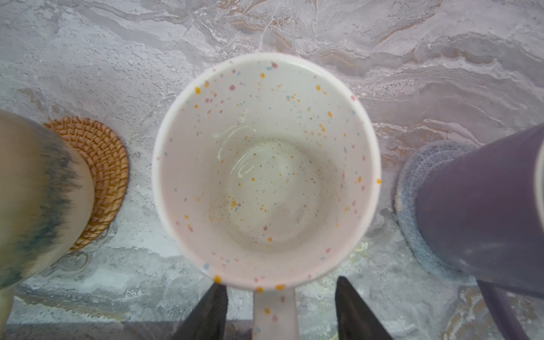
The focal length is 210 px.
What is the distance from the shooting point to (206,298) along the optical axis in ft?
0.27

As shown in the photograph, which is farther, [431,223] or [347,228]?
[431,223]

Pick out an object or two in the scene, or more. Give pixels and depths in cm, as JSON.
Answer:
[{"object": "rattan coaster", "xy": [104, 169], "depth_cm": 17.9}, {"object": "blue knitted coaster", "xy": [412, 182], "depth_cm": 17.2}, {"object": "speckled white cup", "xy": [267, 169], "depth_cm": 17.2}]

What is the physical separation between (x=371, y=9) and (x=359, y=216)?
0.23 metres

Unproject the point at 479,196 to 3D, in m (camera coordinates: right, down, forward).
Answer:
(0.109, 0.013, 0.106)

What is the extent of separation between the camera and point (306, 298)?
159 millimetres

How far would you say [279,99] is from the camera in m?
0.11

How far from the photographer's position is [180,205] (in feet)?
0.29

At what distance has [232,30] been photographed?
21.3cm

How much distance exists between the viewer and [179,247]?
7.6cm

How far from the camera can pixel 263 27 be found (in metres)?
0.21

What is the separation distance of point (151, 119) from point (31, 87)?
0.388 feet

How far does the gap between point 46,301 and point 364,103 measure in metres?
0.30

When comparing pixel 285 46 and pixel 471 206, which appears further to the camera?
pixel 285 46

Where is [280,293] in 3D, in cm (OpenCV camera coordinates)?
(0.4, 4.6, 8.4)

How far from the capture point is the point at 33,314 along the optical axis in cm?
16.0

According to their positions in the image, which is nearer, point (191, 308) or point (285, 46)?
point (191, 308)

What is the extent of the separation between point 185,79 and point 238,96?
12.4 centimetres
